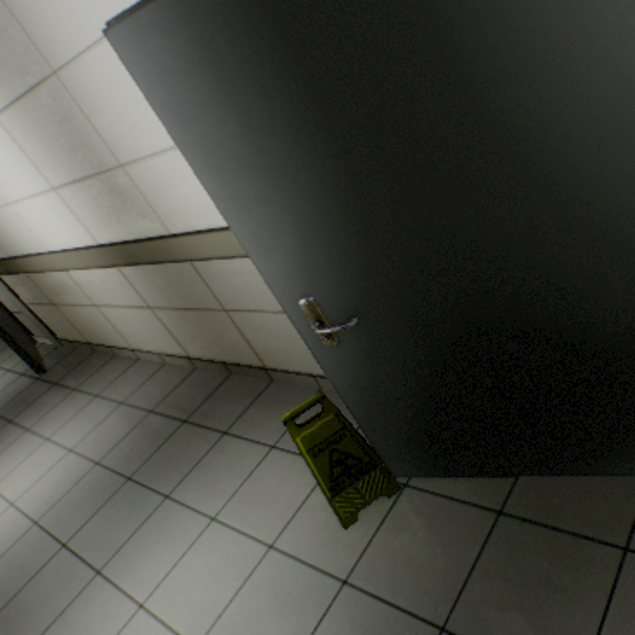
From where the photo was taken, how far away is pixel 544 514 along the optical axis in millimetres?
2033

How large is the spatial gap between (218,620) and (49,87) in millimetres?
2741

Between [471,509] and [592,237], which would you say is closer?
[592,237]

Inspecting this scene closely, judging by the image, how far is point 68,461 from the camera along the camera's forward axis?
14.5 feet

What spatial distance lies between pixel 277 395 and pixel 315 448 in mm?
1338

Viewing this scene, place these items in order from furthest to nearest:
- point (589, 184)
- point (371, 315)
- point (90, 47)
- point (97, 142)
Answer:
point (97, 142), point (90, 47), point (371, 315), point (589, 184)

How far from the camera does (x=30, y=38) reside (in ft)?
9.56

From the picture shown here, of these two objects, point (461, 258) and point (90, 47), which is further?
point (90, 47)

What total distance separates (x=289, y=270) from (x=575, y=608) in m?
1.50

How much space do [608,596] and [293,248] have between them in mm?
1564

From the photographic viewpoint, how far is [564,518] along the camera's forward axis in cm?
198

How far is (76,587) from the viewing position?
3152 millimetres

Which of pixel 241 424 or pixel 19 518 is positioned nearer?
pixel 241 424

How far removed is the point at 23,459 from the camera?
4.83 metres

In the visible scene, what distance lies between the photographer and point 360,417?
2.35m

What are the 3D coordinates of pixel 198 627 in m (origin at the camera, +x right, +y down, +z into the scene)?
(-0.51, 1.37, 2.49)

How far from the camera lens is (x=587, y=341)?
1651mm

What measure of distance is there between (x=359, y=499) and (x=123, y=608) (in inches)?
52.2

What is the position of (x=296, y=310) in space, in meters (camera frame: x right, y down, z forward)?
(-0.06, -0.02, 2.08)

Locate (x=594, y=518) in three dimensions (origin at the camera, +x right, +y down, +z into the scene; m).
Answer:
(1.04, 0.75, 1.92)

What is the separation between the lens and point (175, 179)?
116 inches

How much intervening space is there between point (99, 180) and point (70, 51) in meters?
0.84

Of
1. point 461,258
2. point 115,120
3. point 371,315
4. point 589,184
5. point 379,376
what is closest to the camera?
point 589,184
